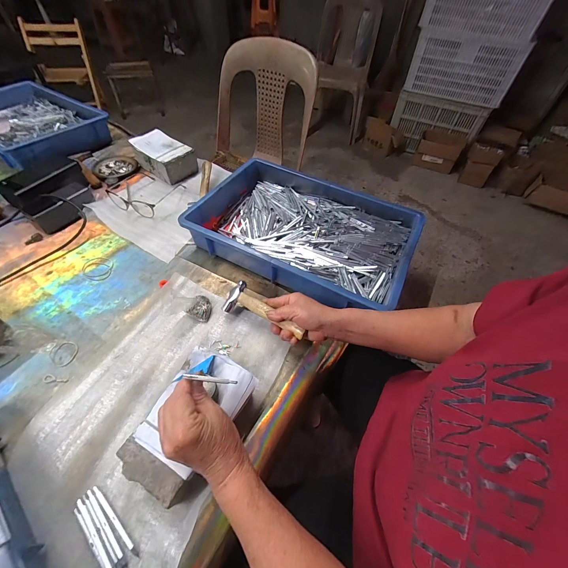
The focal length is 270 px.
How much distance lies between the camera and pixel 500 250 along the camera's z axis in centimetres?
124.2

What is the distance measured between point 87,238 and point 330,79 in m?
1.567

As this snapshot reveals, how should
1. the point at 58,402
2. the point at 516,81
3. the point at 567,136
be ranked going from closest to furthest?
the point at 58,402
the point at 516,81
the point at 567,136

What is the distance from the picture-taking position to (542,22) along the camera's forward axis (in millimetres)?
1074

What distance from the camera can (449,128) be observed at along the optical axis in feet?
4.837

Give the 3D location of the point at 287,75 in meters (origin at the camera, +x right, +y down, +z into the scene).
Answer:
(0.010, -0.647, 0.832)

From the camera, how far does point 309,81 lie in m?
0.803

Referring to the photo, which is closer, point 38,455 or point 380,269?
point 38,455

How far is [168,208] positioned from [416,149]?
5.128 feet

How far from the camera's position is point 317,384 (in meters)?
0.519

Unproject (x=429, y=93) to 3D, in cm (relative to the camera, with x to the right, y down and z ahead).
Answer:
(76.2, -99.6, 140.8)

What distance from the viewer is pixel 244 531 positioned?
0.244 metres

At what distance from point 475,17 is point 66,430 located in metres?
1.829

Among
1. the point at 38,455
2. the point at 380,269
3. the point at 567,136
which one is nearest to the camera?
the point at 38,455

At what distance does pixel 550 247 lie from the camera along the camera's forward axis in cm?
121.8

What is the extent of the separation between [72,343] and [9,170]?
0.582m

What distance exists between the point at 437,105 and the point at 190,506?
1.890 m

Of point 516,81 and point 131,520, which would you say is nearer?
point 131,520

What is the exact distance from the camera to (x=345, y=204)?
23.91 inches

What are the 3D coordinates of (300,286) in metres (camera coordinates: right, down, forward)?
(0.030, 0.004, 0.488)

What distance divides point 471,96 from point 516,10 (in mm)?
309

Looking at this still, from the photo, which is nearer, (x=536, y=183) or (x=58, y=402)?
(x=58, y=402)

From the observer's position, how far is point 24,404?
1.243 feet
